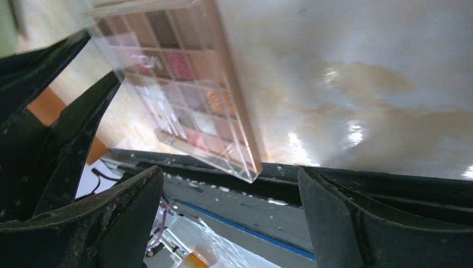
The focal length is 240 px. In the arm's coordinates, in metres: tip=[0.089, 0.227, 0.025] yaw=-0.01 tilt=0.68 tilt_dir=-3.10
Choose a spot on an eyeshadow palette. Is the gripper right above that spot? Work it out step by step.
Eyeshadow palette: pixel (160, 37)
Where the gripper would land: (239, 159)
Offset right in the picture ≈ -0.052 m
Offset up in the picture ≈ 0.064 m
Picture right, in the arm's axes = (cos(yaw), sin(yaw)) = (cos(-0.01), sin(-0.01)) = (1.000, -0.010)
Picture up, in the arm's axes = (-sin(yaw), cos(yaw)) = (0.010, 1.000)
Move = offset right · picture right + offset up · picture up = -0.052 · (1.000, -0.010) + 0.064 · (0.010, 1.000) = (-0.051, 0.065) m
Target = tip + move = (0.089, 0.227) + (-0.051, 0.065) = (0.038, 0.292) m
Distance to move = √((-0.051)² + 0.065²) = 0.083 m
Lined up (within 0.02 m)? 0.083 ≥ 0.02, so no
